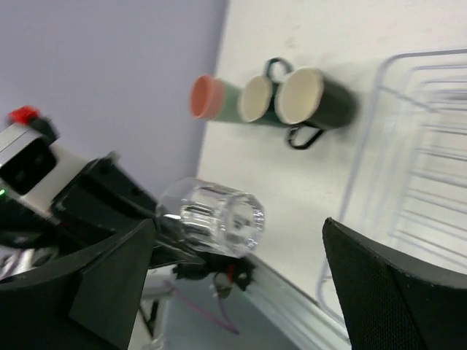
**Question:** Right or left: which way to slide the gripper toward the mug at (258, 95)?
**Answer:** right

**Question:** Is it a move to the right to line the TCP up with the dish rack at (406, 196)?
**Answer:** Yes

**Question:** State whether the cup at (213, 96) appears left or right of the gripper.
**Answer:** left

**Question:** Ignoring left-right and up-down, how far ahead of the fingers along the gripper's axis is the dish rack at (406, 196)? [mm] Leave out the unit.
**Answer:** 151

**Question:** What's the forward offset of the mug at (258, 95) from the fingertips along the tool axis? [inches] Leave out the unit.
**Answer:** 13.7

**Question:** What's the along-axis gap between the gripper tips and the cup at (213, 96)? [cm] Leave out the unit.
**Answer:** 38.6

